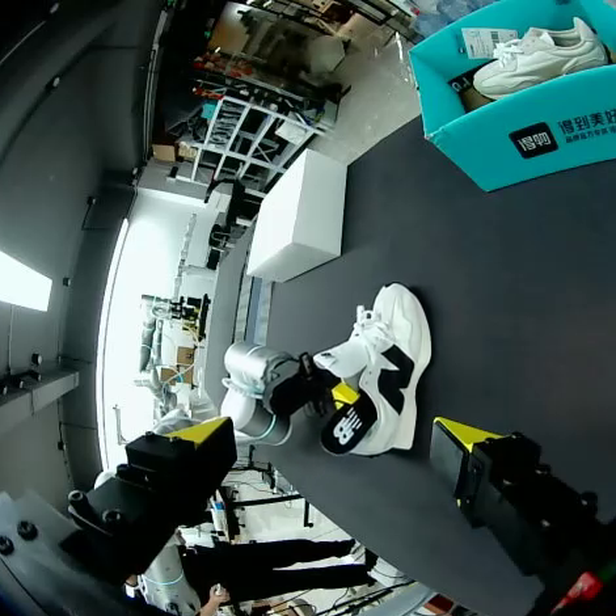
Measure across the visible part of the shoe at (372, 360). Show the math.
Physical span ≈ 24.0 cm
Endpoints: (372, 307), (372, 454)
Span in pixels = 454 − 307 = 147 px
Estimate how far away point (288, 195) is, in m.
0.694
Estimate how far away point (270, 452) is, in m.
0.910
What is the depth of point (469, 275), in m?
0.383
